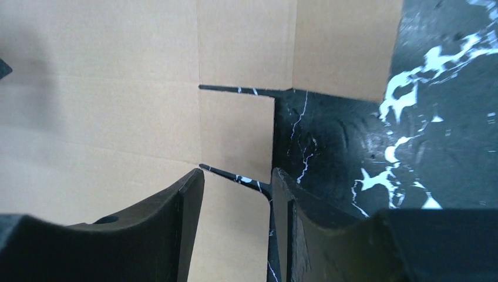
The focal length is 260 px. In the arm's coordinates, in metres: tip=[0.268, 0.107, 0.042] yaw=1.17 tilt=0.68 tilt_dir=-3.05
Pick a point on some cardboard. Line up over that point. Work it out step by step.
Cardboard: pixel (113, 124)
Going straight down, the gripper lands at: (252, 158)
Gap right in the picture ≈ -0.122 m
Gap up in the picture ≈ 0.016 m
Picture right, in the arm's axes = (cos(yaw), sin(yaw)) = (cos(1.17), sin(1.17)) = (0.390, 0.921)
Picture up, in the arm's axes = (-sin(yaw), cos(yaw)) = (-0.921, 0.390)
Move = gap right × picture right + gap up × picture up = -0.122 × (0.390, 0.921) + 0.016 × (-0.921, 0.390) = (-0.062, -0.106) m
Target = tip + move = (0.268, 0.107) + (-0.062, -0.106) = (0.206, 0.001) m
Length of the move = √((-0.062)² + (-0.106)²) = 0.123 m
Lined up before moving (within 0.02 m)? 0.123 ≥ 0.02, so no
